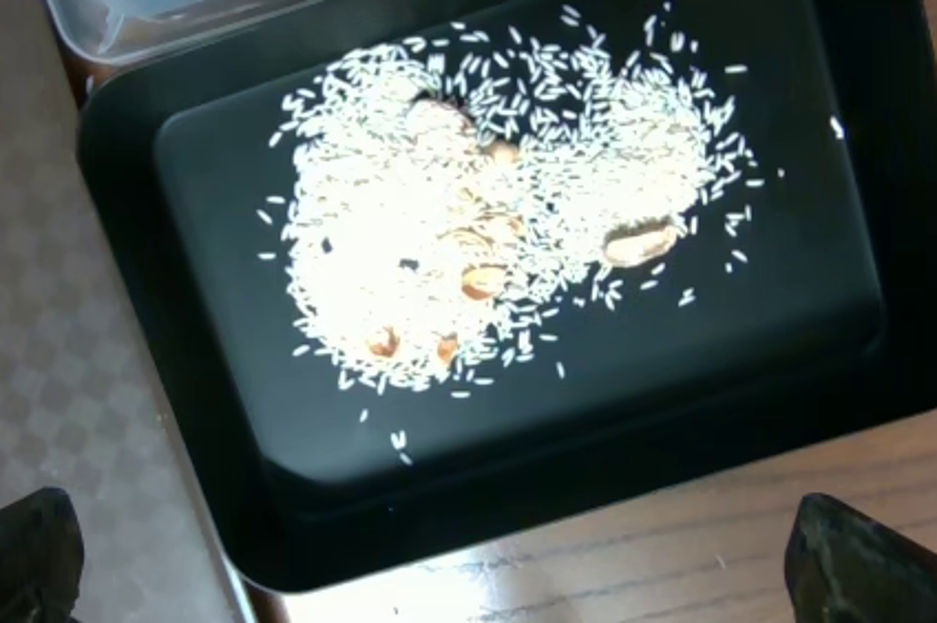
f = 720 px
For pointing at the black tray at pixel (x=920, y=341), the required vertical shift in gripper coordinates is down.
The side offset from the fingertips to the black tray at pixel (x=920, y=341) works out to 182 millimeters to the right.
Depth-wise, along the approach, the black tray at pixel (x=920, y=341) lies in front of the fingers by 160 millimeters.
